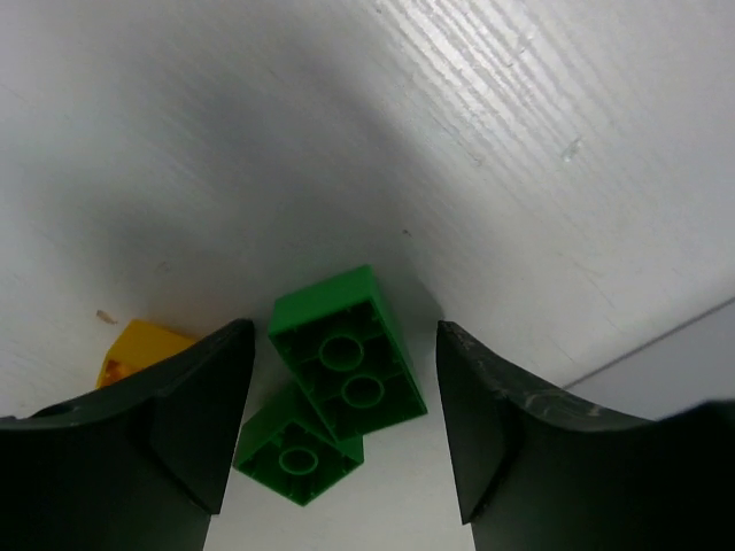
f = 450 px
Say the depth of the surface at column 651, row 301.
15.1 cm.
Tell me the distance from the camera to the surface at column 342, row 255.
14.0 cm.
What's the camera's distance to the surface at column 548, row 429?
6.1 cm.
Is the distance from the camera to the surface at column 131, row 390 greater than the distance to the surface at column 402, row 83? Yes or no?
No.
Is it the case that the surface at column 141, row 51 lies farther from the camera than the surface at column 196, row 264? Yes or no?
No.
